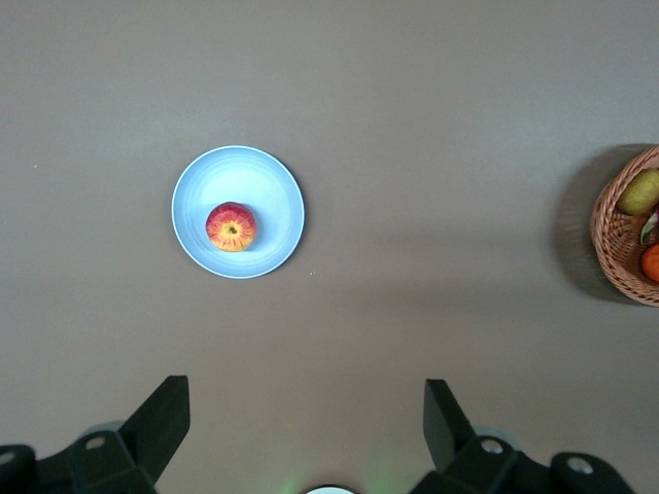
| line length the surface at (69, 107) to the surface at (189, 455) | 60.0 cm. |
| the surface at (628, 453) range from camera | 70.1 cm. |
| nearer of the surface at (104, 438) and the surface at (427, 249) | The surface at (104, 438). |
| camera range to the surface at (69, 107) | 58.8 cm. |
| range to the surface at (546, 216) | 62.4 cm. |
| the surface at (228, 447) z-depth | 69.3 cm. |
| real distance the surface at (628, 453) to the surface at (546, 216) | 45.9 cm. |
